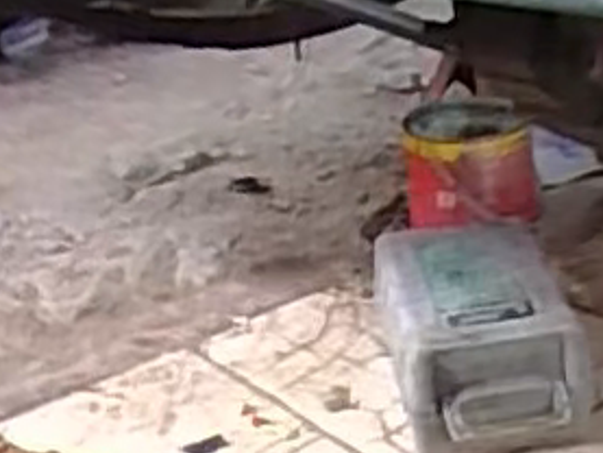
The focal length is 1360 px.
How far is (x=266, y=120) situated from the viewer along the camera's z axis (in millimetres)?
1926

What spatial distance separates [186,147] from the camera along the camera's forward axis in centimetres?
177.6

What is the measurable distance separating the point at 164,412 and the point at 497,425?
325 mm

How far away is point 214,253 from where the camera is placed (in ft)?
4.963

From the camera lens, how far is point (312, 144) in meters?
1.768

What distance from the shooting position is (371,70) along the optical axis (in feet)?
6.371

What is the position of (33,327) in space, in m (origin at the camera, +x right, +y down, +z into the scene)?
(-0.269, 0.103, 1.436)

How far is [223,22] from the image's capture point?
1.323 m

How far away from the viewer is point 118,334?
1412 millimetres

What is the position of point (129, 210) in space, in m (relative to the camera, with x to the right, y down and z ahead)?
(-0.206, -0.020, 1.697)

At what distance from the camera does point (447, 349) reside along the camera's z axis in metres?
1.133

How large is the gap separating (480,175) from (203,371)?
34.2cm

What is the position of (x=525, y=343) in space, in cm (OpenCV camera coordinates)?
(18.4, 9.6, 111.1)

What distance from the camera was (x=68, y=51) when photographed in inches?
86.30

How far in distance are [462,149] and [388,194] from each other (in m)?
0.223
